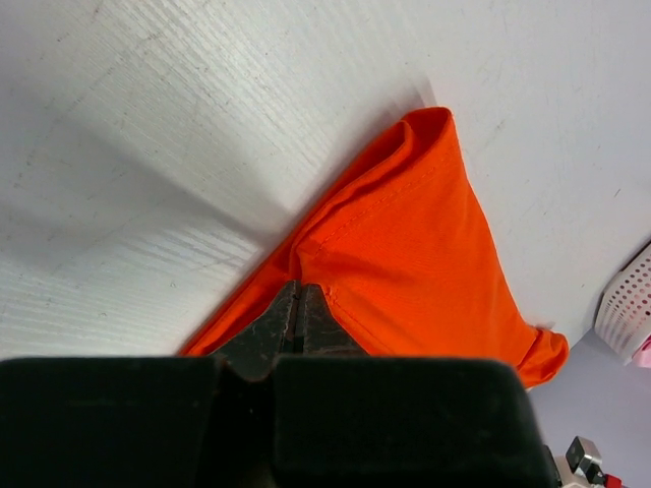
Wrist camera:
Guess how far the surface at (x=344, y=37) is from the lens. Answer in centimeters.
13.2 cm
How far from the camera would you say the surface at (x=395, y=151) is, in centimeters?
16.4 cm
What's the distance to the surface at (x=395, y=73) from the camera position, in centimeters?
15.3 cm
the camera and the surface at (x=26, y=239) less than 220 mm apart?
yes
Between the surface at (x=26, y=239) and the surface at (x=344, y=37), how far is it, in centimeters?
11.6 cm
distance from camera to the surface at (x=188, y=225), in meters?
0.141 m
